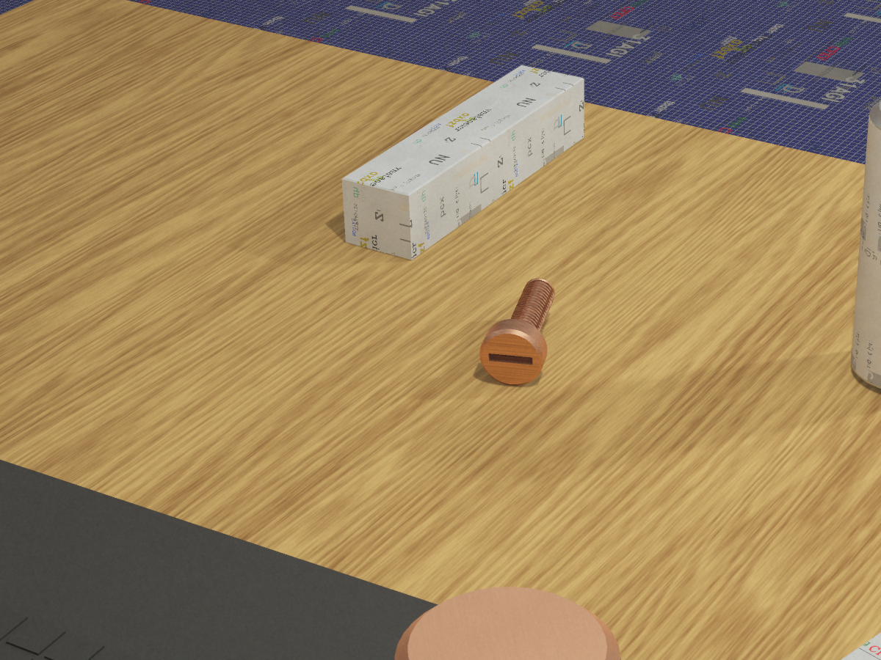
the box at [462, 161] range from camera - 1105 millimeters
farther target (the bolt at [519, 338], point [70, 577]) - The bolt at [519, 338]
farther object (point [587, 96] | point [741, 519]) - Point [587, 96]
